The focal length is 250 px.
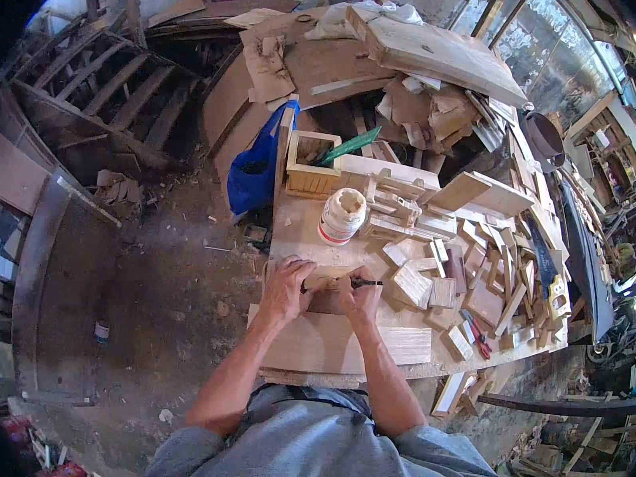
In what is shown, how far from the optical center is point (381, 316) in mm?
499

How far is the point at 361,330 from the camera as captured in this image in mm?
414

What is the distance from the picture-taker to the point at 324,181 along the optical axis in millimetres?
516

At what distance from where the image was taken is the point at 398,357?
0.454m

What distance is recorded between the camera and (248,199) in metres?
0.728

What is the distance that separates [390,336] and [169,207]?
1516mm

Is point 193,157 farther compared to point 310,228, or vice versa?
point 193,157

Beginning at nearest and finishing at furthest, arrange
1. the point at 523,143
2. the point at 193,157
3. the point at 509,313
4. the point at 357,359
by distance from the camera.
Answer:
the point at 357,359 < the point at 509,313 < the point at 523,143 < the point at 193,157

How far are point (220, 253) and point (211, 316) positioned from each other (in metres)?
0.382

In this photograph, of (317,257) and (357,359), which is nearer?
(357,359)

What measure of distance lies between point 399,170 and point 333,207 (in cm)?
21.4

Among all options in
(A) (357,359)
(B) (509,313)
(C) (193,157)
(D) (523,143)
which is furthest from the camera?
(C) (193,157)

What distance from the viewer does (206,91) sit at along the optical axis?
5.122 ft

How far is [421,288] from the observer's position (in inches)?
19.78

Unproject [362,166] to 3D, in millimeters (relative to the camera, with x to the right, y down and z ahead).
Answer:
(99, -162, 524)

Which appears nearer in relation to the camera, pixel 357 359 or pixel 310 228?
pixel 357 359

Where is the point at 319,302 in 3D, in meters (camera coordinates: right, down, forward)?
(0.003, 0.134, 0.498)

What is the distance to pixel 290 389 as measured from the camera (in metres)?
0.440

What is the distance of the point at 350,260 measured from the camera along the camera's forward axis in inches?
21.14

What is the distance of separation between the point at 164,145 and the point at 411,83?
1.670 m

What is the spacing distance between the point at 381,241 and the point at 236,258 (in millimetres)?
1077

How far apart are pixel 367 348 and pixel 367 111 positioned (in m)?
0.886

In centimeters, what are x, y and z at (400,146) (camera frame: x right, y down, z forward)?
(31.8, -36.3, 87.6)
